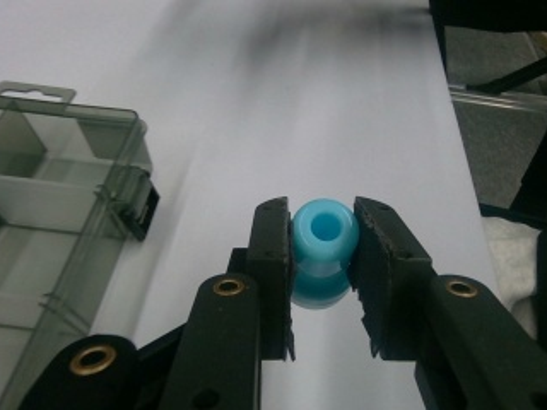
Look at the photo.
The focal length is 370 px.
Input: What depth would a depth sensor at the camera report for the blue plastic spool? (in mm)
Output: 83 millimetres
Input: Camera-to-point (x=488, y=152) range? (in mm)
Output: 1170 millimetres
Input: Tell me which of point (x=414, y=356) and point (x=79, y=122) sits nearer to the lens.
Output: point (x=414, y=356)
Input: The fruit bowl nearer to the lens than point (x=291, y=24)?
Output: not visible
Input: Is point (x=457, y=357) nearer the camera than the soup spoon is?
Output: no soup spoon in this image
